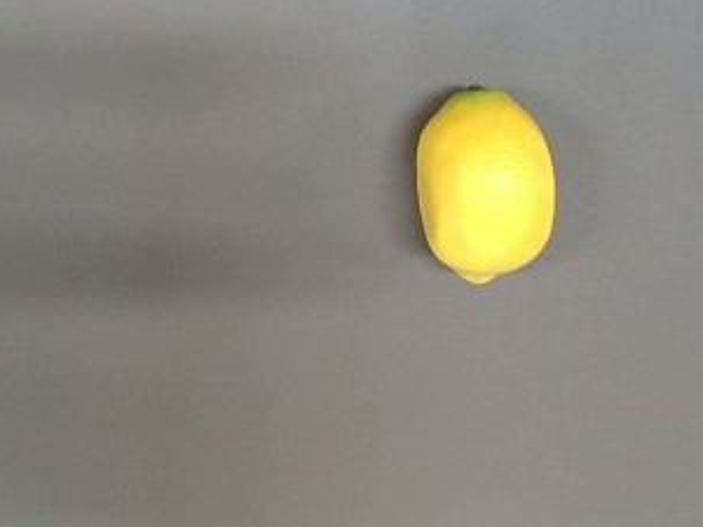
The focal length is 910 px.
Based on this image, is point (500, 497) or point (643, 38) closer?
point (643, 38)

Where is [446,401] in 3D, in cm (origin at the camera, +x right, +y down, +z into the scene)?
(5.1, 7.4, 49.1)

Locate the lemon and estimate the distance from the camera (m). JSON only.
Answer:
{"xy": [486, 181], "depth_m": 0.385}

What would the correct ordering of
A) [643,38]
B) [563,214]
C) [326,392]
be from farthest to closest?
1. [326,392]
2. [563,214]
3. [643,38]

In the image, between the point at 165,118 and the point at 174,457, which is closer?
the point at 165,118

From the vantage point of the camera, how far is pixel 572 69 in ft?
1.422

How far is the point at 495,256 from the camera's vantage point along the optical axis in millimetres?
403

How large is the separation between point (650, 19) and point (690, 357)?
178 mm

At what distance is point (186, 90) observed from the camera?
1.424 feet

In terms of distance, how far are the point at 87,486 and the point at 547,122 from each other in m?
0.317

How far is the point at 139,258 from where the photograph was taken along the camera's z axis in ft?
1.517

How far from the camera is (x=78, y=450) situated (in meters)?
0.499

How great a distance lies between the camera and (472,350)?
1.579ft

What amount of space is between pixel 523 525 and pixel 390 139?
0.771 feet

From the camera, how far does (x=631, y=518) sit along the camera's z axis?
1.696 feet

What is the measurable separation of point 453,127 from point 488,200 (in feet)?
0.116

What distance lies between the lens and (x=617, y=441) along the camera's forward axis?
500 mm

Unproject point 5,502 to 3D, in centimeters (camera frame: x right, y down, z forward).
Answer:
(-19.7, 13.6, 51.0)
